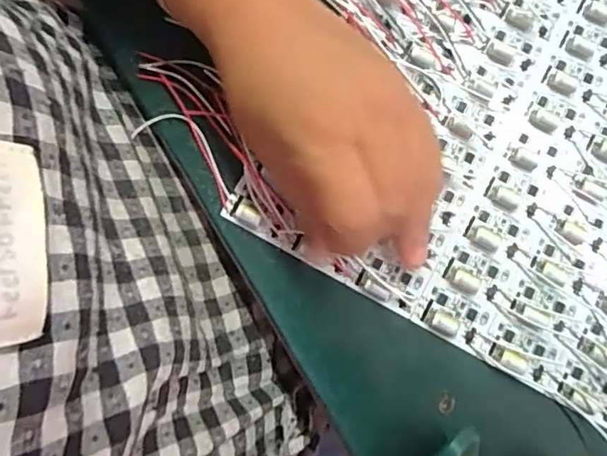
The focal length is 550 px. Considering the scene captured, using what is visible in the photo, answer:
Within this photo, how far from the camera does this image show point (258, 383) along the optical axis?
0.288 m

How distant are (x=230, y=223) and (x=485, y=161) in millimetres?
129

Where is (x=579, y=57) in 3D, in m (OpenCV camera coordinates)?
(0.142, -0.087, 0.256)

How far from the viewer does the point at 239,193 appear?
0.277 m

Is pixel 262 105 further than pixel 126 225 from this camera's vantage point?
No

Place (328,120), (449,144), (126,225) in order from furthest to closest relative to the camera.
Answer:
(449,144) > (126,225) > (328,120)

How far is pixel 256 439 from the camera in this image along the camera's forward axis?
0.929ft

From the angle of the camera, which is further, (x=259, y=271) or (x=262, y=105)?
(x=259, y=271)

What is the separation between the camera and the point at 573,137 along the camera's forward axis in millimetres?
254

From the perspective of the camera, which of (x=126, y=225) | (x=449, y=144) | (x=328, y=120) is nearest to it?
(x=328, y=120)

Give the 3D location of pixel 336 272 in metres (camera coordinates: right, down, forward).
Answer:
(0.017, 0.021, 0.265)

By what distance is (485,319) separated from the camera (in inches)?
9.93

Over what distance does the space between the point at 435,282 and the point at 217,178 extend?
11.8 cm

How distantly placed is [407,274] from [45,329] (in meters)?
0.149

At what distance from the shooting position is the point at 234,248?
274 mm

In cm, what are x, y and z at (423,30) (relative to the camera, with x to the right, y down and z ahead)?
(6.3, -10.3, 27.0)

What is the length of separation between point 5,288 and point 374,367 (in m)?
0.154

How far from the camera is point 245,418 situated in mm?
272

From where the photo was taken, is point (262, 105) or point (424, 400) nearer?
point (262, 105)

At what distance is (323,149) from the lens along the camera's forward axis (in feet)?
0.654

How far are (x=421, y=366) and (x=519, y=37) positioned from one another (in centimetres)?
17.2

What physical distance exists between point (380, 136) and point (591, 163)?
0.401 feet

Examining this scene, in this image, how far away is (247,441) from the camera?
27.6cm
